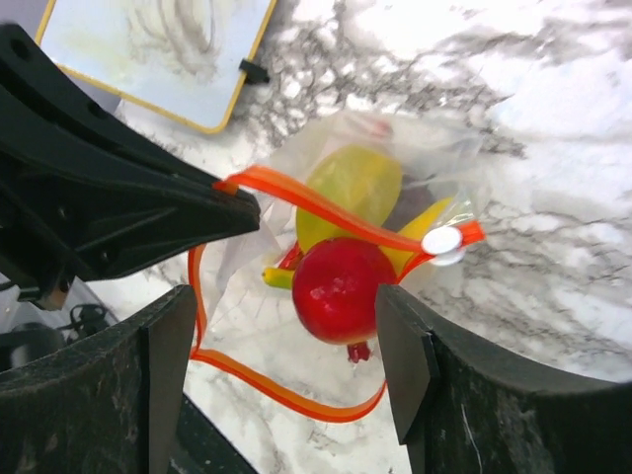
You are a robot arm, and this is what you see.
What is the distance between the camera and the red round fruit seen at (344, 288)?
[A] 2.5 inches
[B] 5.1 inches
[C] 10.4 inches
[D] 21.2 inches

C

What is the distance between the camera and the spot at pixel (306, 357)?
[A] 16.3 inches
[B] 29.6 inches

A

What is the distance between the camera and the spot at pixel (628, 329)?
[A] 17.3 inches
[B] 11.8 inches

B

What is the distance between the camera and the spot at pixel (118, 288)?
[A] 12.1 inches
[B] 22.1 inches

B

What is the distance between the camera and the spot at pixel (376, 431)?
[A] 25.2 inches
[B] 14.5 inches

B

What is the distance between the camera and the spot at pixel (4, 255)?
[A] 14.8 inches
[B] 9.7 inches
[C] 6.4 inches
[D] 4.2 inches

C

